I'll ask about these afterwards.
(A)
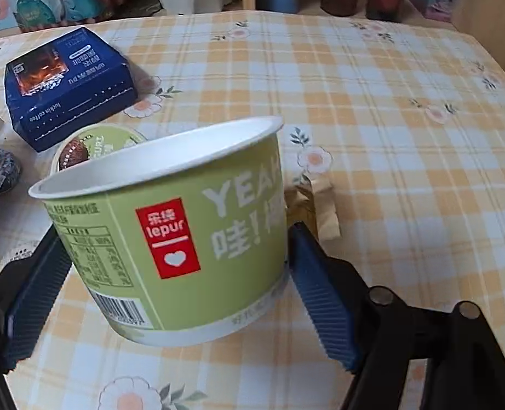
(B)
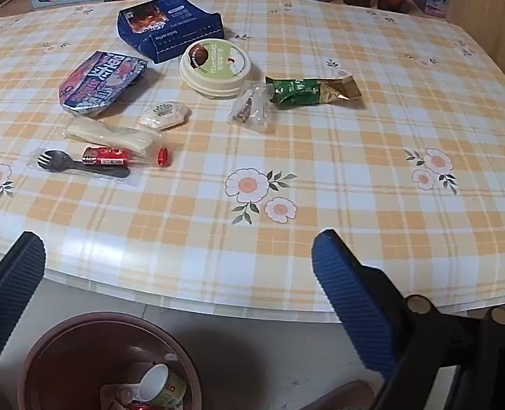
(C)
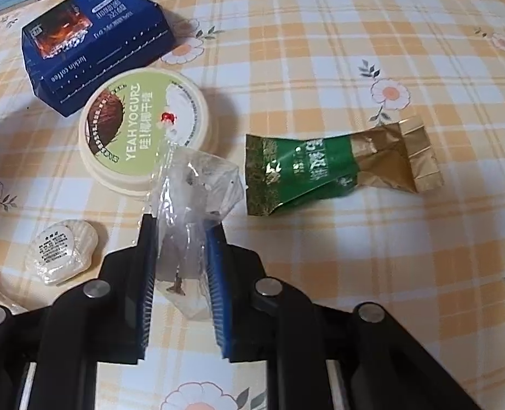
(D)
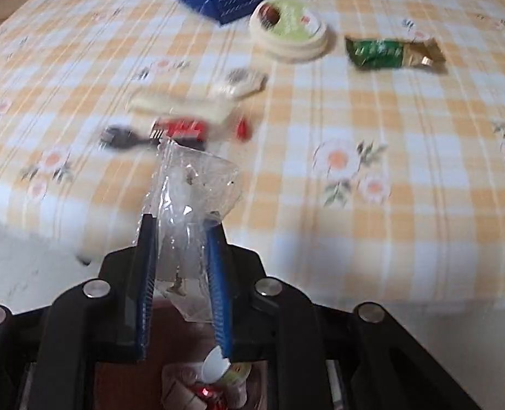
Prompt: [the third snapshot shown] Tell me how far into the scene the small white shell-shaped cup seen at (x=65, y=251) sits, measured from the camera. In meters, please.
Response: I'd estimate 0.174 m.

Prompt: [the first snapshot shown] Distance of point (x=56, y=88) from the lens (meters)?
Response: Maybe 0.311 m.

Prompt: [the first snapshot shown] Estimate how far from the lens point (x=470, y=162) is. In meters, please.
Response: About 0.288 m.

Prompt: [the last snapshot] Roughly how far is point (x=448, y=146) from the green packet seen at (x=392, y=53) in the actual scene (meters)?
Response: ~0.112 m

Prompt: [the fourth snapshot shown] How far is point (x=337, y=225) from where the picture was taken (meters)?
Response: Its depth is about 0.240 m.

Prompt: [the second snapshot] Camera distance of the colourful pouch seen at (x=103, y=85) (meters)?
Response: Estimated at 0.355 m.

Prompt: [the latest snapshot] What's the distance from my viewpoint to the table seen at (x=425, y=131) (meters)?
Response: That's 0.273 m.

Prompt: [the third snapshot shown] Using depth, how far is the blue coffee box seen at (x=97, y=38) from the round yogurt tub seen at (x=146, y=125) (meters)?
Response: I'd say 0.107 m.

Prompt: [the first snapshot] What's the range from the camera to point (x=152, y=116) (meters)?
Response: Maybe 0.308 m.

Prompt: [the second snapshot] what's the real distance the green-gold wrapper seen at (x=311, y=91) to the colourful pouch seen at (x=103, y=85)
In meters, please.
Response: Straight line: 0.245 m.

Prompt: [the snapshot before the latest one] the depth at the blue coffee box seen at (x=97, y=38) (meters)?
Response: Roughly 0.220 m.

